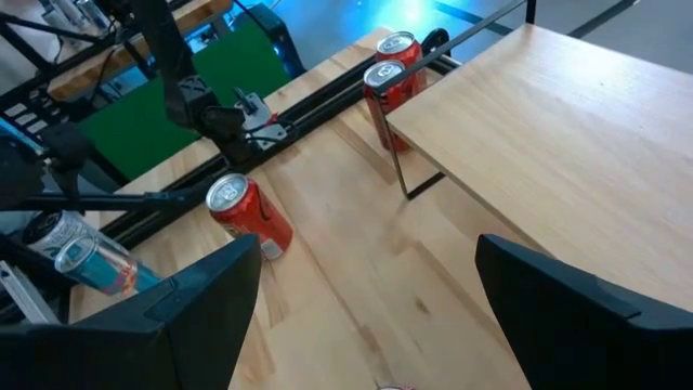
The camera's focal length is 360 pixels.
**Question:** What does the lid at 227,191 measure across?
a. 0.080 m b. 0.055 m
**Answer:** b

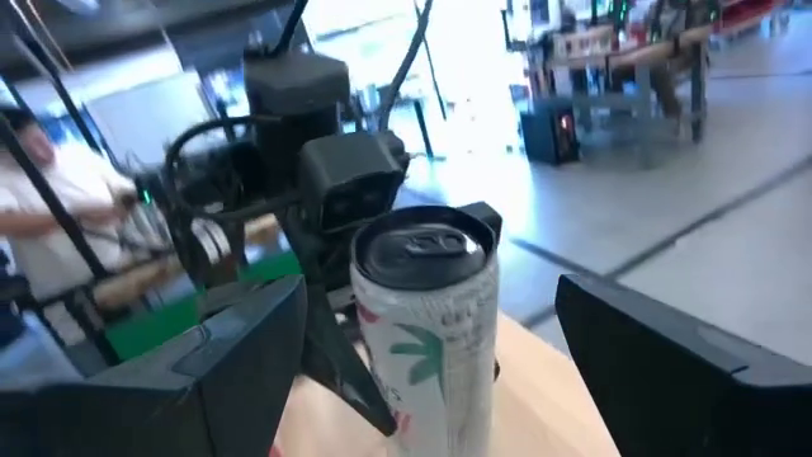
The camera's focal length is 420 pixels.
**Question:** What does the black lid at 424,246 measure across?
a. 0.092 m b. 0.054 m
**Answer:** b

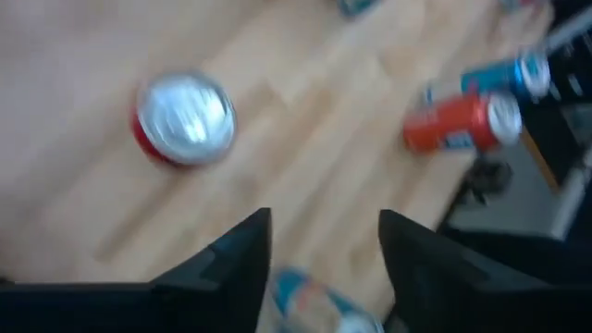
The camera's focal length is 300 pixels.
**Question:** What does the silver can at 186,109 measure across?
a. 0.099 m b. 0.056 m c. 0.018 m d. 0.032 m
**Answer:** b

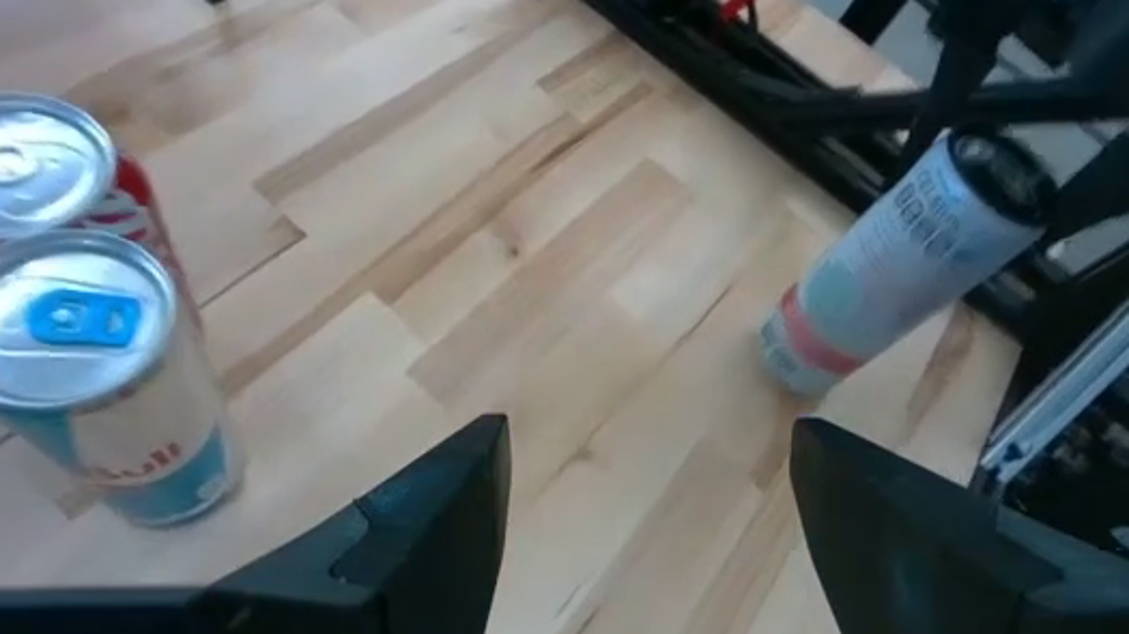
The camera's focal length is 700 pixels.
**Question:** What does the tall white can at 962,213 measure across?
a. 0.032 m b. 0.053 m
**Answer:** b

